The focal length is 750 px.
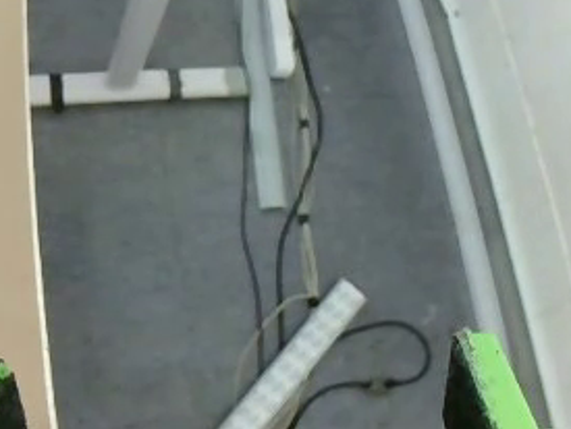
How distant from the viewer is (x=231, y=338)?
1.381 m

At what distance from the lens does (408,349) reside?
1.508 meters

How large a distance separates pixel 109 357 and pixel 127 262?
18.0cm

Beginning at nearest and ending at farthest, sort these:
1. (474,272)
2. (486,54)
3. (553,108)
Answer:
(553,108), (486,54), (474,272)

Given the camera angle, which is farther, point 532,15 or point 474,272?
point 474,272

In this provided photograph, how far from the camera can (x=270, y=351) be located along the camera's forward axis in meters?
1.398

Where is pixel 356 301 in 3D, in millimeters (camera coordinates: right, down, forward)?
(140, 173, 1483)

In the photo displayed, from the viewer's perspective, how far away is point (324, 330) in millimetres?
1438

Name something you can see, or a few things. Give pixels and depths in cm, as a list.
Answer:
- floor [214, 208]: 145.2 cm

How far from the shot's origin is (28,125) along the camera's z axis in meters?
0.435

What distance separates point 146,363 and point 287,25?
0.802 meters

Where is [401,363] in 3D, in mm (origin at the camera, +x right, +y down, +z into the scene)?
(235, 302, 1491)

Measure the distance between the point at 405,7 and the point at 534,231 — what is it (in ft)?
2.215

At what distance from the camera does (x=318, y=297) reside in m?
1.470

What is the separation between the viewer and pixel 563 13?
1176 millimetres

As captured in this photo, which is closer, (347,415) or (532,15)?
(532,15)

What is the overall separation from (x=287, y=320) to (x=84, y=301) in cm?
38.7

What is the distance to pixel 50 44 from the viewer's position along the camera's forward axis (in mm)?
1455
